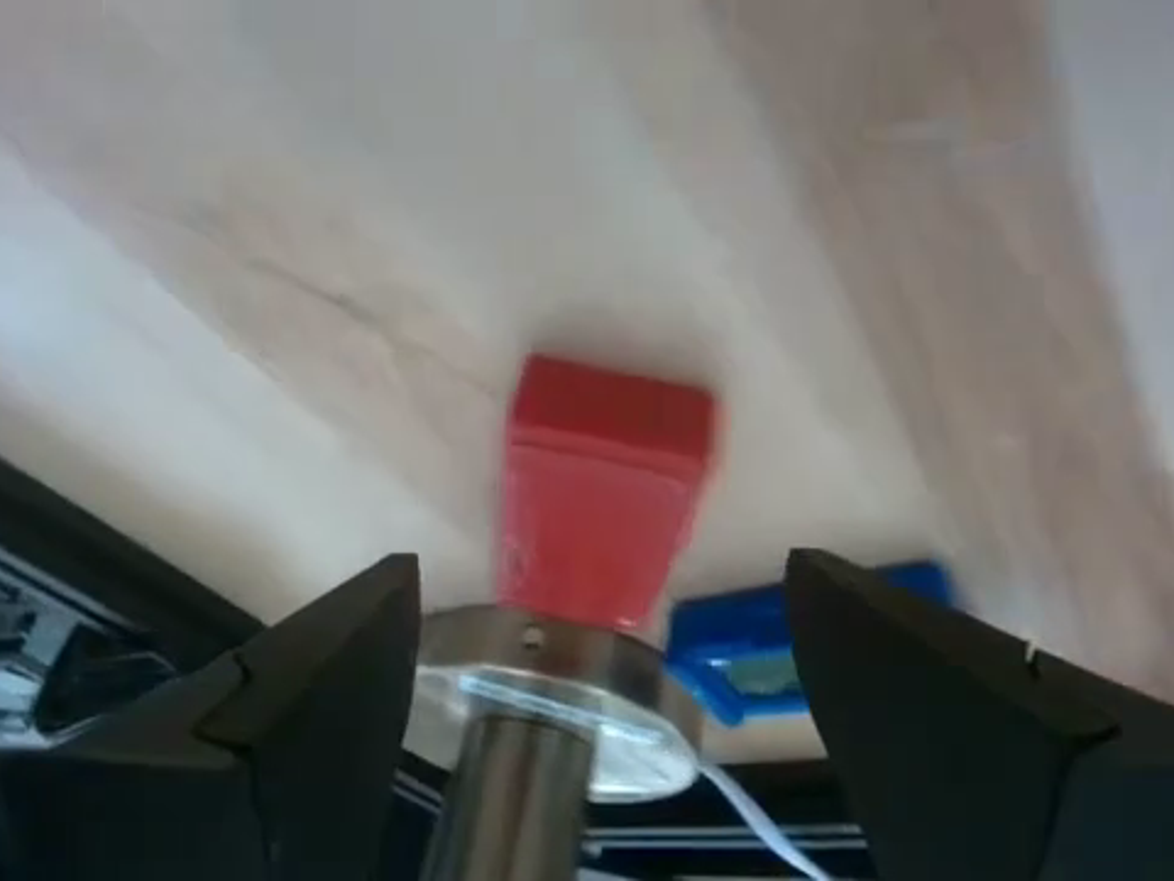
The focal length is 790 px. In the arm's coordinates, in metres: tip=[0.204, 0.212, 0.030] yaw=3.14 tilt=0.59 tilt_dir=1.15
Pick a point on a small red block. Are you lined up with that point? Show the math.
Small red block: at (602, 500)
Spot straight below the gripper: (665, 377)
Gap right in the image ~ -0.006 m
Gap up in the image ~ -0.020 m
Image right, in the arm's axes = (cos(yaw), sin(yaw)) = (cos(3.14), sin(3.14)) = (-1.000, 0.002)
Image up, in the arm's axes = (-sin(yaw), cos(yaw)) = (-0.002, -1.000)
Move = gap right * image right + gap up * image up = -0.006 * (-1.000, 0.002) + (-0.020) * (-0.002, -1.000) = (0.006, 0.020) m
Goal = tip + move = (0.204, 0.212) + (0.006, 0.020) = (0.210, 0.232) m
Length of the move = sqrt(0.006**2 + 0.020**2) = 0.021 m
Lined up (within 0.02 m)? 0.021 >= 0.02, so no
